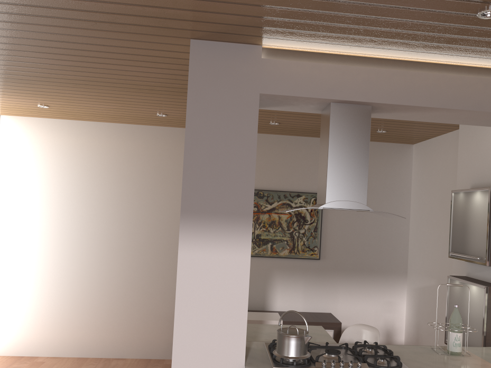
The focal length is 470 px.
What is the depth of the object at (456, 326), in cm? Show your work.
Edge pixels: (456, 304), (453, 354)
Real span ≈ 32.7 cm
Apparent span = √((456 − 453)² + (354 − 304)²) = 50 px
Depth = focal length × real span ÷ apparent span = 470 × 32.7 ÷ 50 = 307.4 cm
